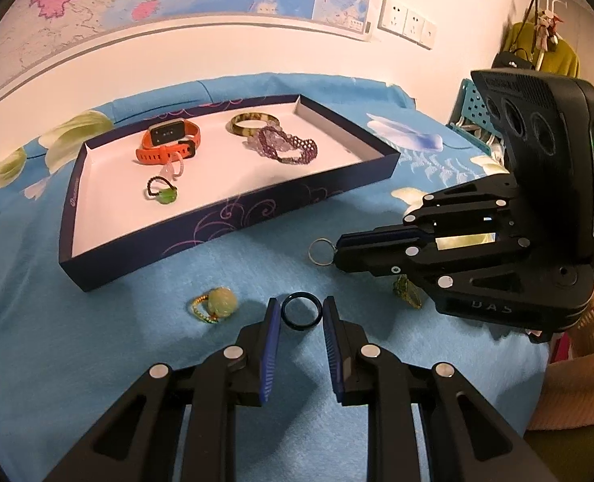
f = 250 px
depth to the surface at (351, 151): 27 centimetres
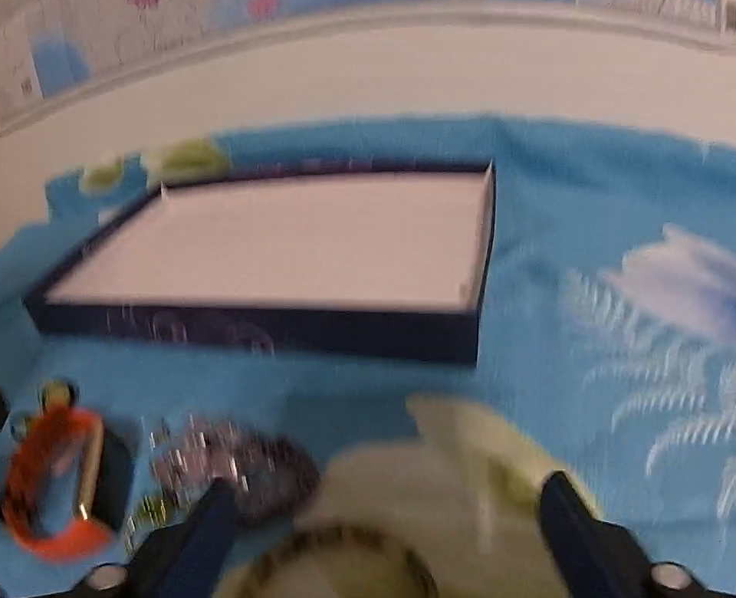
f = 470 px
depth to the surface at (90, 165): 52 centimetres
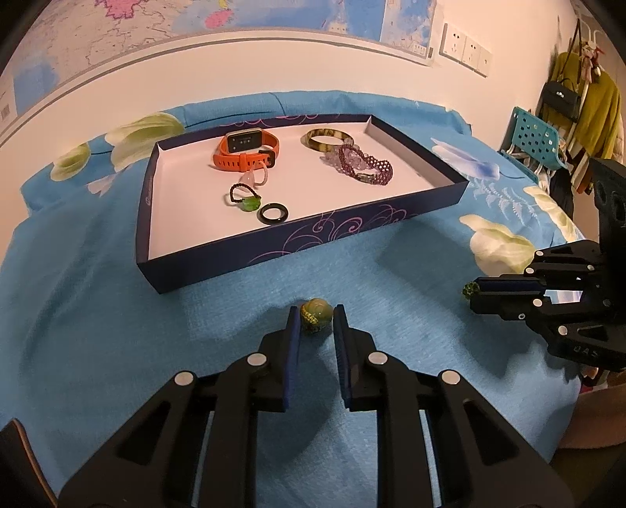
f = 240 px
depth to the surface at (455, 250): 18 centimetres
